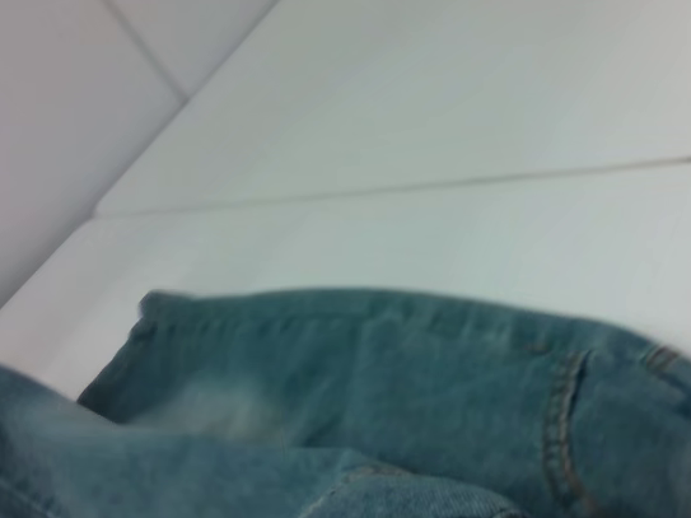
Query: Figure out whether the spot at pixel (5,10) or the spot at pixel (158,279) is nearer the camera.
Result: spot at pixel (158,279)
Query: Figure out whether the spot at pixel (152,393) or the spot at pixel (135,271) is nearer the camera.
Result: spot at pixel (152,393)
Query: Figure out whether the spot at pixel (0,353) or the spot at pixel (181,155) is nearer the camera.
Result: spot at pixel (0,353)
